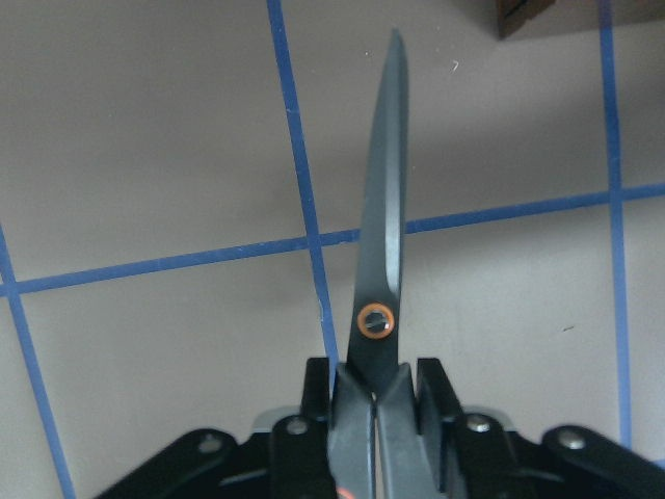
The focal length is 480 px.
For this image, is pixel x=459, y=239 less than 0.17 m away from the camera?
no
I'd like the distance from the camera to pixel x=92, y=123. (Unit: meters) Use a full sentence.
From where the picture was taken, pixel x=92, y=123 is about 0.352 m away.
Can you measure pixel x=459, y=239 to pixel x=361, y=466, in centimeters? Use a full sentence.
Pixel x=459, y=239 and pixel x=361, y=466 are 26.1 cm apart.
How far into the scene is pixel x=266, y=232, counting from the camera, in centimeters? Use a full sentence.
From where the picture was taken, pixel x=266, y=232 is about 36.6 cm away.
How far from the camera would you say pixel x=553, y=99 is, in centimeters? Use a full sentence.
Relative to the camera, pixel x=553, y=99 sits at a depth of 36.1 cm.
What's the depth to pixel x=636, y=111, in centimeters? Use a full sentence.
The camera sees pixel x=636, y=111 at a depth of 36.4 cm.
